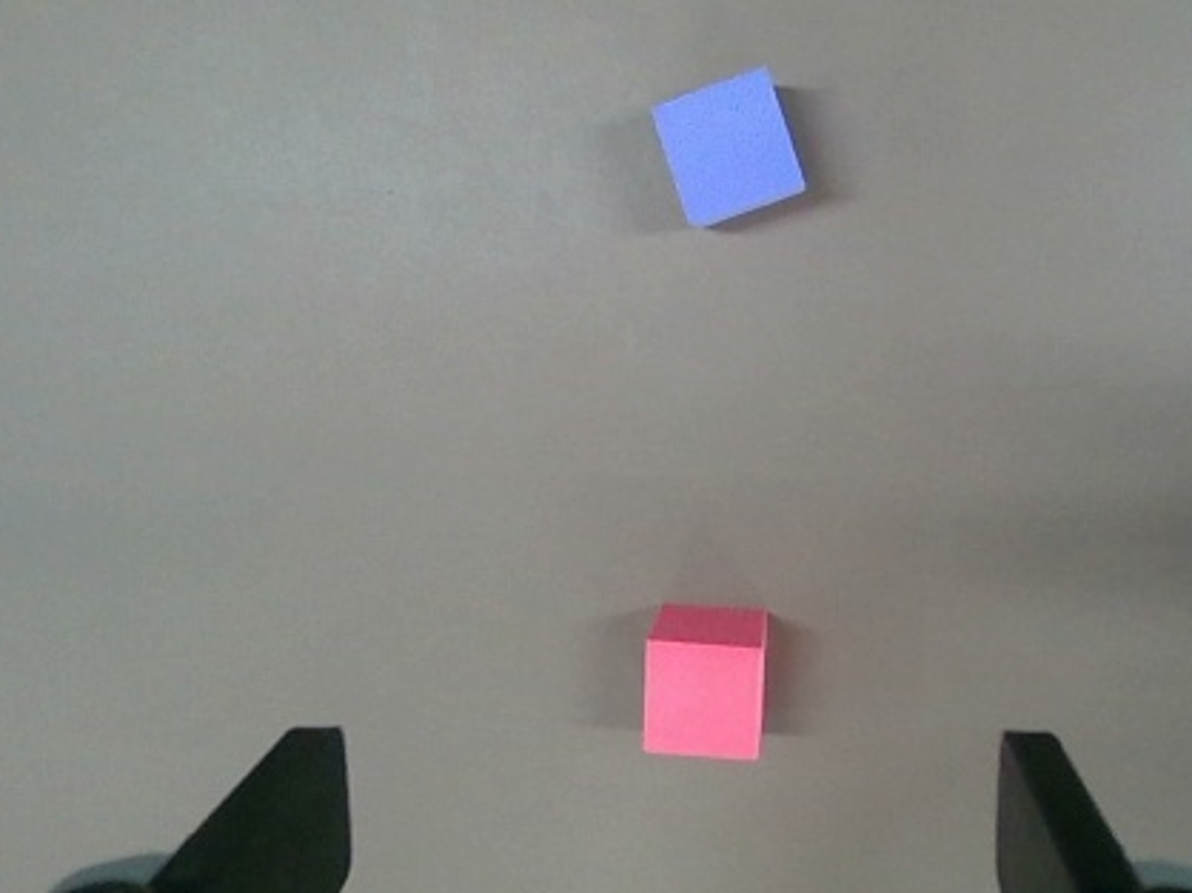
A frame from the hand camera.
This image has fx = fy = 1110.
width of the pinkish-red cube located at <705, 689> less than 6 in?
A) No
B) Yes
B) Yes
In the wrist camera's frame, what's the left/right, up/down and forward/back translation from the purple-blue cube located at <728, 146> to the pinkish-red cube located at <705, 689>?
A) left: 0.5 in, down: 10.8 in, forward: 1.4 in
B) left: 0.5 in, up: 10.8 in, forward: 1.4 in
A) left: 0.5 in, down: 10.8 in, forward: 1.4 in
